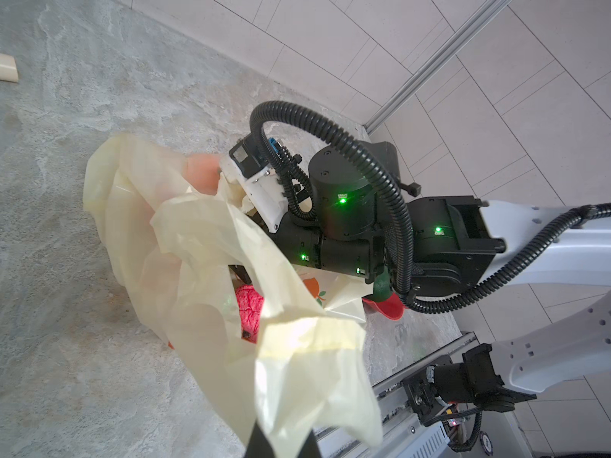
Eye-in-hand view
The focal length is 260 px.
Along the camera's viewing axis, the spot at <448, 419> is 19.7in out.
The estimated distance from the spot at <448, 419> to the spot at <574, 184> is 22.7in.
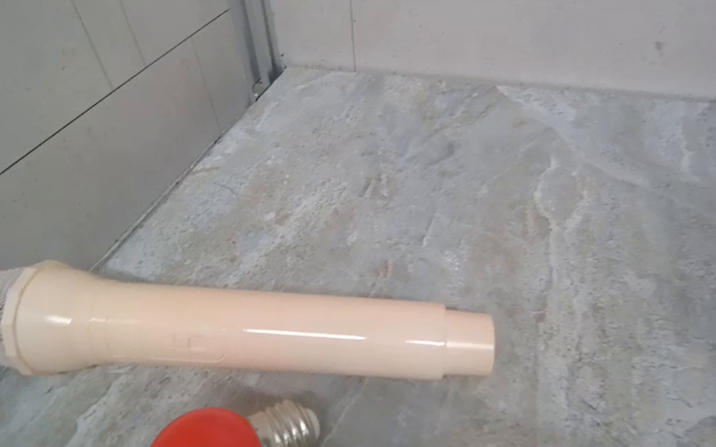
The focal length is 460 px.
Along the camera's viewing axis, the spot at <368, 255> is 10.0in out.
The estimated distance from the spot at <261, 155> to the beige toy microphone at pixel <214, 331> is 6.5in.
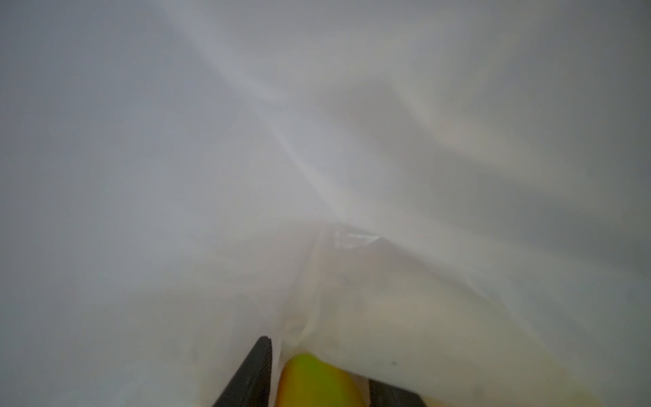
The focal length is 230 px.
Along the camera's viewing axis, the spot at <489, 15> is 4.0in out.
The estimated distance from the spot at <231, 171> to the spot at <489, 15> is 5.7in.
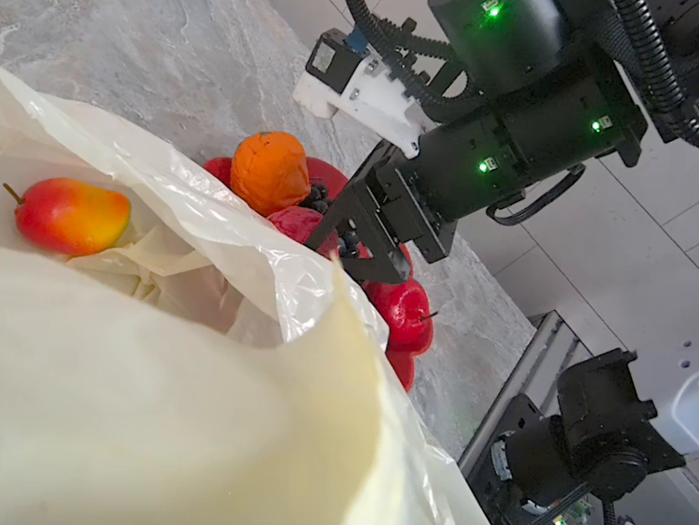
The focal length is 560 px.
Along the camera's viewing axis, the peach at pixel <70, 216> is 14.0in out.
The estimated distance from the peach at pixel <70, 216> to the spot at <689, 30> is 14.3in.
